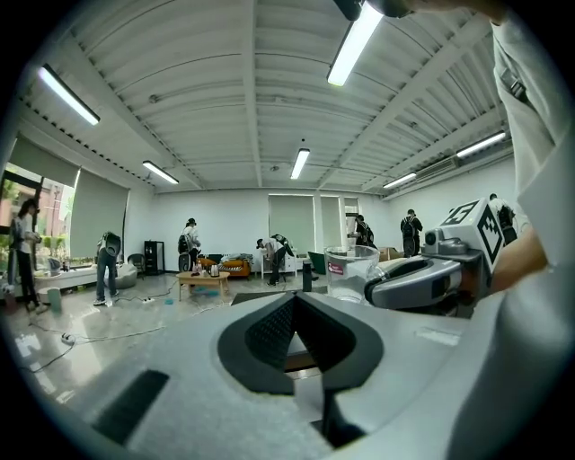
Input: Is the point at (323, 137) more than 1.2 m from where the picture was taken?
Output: Yes
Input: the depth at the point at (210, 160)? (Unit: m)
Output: ~2.67 m
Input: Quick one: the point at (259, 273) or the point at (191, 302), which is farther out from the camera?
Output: The point at (259, 273)
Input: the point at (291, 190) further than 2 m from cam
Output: Yes
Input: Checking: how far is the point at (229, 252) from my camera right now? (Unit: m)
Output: ~3.95 m
